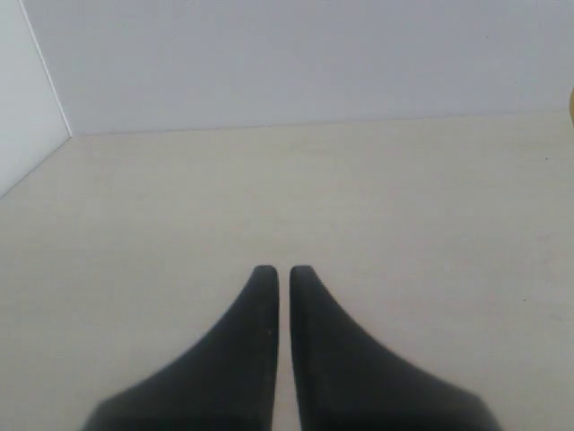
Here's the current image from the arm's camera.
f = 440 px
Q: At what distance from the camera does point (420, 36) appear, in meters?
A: 0.568 m.
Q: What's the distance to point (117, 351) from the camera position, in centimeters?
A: 33.3 cm.
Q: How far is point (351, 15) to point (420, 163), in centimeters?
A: 20.5 cm.
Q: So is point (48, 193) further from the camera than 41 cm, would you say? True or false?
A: True.
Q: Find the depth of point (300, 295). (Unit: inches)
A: 3.7 in.
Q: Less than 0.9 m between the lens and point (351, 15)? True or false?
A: True.
